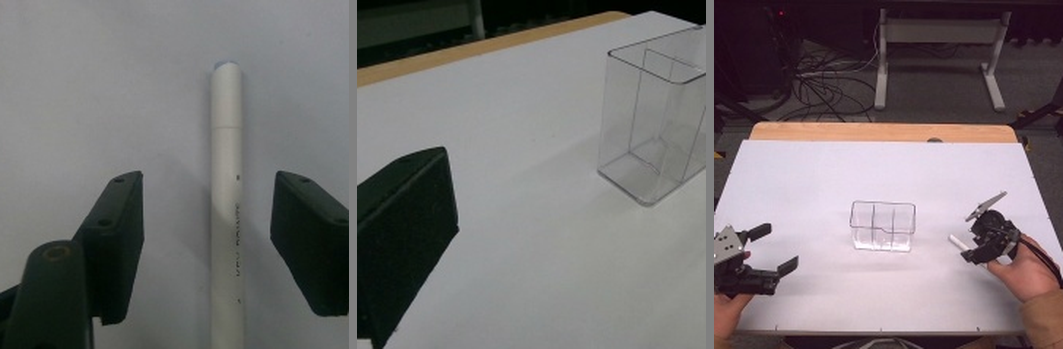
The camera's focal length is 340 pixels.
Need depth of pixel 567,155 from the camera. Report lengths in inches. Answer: 12.1 inches
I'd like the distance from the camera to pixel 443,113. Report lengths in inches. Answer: 14.6 inches
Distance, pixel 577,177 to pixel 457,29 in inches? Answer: 77.8 inches
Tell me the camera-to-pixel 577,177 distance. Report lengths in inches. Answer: 11.1 inches
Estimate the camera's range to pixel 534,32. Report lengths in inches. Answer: 24.5 inches
